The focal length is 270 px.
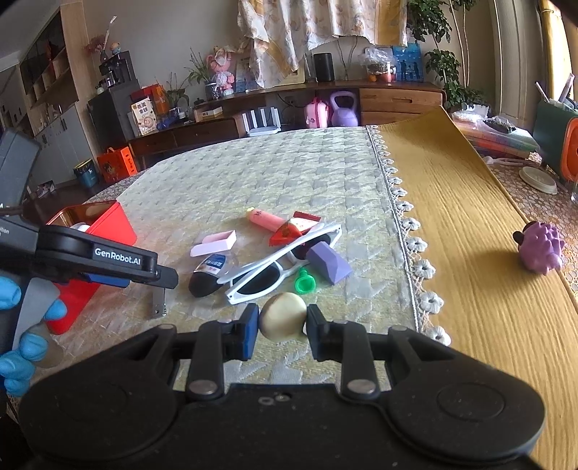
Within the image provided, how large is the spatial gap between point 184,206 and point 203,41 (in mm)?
2036

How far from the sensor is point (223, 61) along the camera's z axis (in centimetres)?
164.9

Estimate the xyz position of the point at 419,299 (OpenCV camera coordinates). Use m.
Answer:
(0.107, 0.041, 0.192)

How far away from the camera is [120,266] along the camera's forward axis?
14.9cm

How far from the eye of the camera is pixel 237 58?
5.401 ft

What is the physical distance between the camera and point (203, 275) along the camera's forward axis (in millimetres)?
235

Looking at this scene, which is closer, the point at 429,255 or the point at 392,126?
the point at 429,255

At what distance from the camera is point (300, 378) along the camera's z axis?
0.16m

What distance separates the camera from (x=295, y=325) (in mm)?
131

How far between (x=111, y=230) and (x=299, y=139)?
16.13 inches

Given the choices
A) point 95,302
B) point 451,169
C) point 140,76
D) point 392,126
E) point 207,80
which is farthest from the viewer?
point 140,76

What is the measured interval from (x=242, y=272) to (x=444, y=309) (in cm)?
16.8

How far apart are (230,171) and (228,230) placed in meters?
0.19

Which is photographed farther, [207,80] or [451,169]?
[207,80]

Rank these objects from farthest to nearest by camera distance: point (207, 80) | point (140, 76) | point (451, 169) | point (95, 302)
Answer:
point (140, 76)
point (207, 80)
point (451, 169)
point (95, 302)

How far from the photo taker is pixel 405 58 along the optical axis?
132.0 cm

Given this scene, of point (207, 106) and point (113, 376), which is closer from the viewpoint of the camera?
point (113, 376)

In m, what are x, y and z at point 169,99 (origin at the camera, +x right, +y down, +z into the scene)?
(-1.034, -1.337, 2.017)

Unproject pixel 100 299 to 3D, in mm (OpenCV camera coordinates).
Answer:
(-208, 60, 252)

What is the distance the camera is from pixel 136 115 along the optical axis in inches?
74.96

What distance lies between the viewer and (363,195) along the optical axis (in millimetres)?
326

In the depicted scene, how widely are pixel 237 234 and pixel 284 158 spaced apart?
223 millimetres

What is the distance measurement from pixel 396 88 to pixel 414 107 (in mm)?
151
